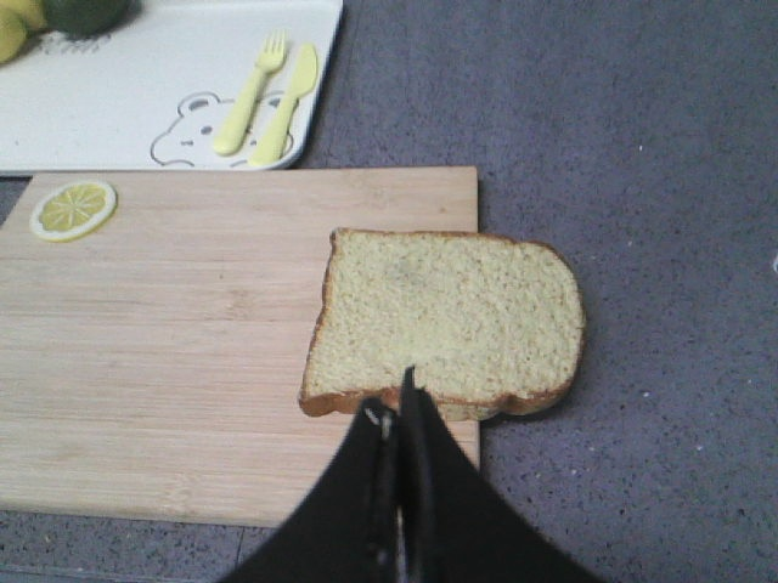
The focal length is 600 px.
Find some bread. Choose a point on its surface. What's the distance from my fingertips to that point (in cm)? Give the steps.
Where the fingertips would meet: at (400, 441), depth ≈ 11.7 cm
Bread: at (471, 309), depth ≈ 31.6 cm
Ahead = object depth - fingertip depth = 31.6 - 11.7 = 19.9 cm
Right of the fingertips ≈ 4.2 cm
Down from the fingertips ≈ -1.5 cm
Total distance = √(ahead² + right² + down²) = √(19.9² + 4.2² + (-1.5)²) = 20.4 cm
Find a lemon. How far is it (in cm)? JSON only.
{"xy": [74, 209], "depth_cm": 41.7}
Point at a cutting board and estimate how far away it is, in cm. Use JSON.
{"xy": [154, 339], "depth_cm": 34.8}
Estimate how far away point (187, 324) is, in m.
0.352
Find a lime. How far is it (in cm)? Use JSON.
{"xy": [85, 23], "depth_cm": 57.2}
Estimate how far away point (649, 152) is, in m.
0.420
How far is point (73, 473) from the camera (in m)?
0.303
